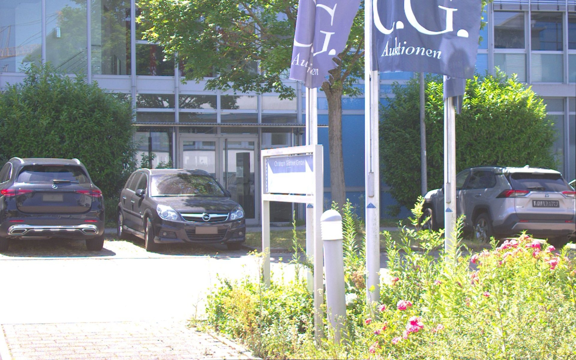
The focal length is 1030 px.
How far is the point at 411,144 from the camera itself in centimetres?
2668

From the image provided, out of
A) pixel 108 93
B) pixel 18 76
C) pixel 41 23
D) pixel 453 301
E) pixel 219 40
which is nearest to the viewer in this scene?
pixel 453 301

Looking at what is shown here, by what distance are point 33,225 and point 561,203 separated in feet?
32.9

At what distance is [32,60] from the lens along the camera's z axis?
95.7 ft

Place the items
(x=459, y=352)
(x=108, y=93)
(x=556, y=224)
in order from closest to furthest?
(x=459, y=352)
(x=556, y=224)
(x=108, y=93)

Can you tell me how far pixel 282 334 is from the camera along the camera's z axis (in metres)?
8.56

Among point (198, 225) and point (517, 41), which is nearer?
point (198, 225)

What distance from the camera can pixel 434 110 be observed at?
1034 inches

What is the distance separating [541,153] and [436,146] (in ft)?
9.46

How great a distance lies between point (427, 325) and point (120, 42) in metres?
25.6

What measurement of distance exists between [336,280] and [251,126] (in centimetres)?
1977

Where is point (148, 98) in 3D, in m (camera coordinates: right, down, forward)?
(-4.01, -2.24, 29.82)

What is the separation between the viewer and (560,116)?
27381 mm

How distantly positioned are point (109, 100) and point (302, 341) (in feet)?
54.8

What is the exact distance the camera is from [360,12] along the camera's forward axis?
928cm

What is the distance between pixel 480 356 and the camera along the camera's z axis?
5158 millimetres

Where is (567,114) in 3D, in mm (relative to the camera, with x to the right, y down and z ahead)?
(8620, -1877, 31456)

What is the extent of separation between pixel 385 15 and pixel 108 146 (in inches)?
635

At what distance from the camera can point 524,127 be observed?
26.4m

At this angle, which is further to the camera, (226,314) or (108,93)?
(108,93)

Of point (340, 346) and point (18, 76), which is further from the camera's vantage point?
point (18, 76)

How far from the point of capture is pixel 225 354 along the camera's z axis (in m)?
8.45

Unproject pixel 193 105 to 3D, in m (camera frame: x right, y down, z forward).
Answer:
(-2.77, -2.11, 30.87)
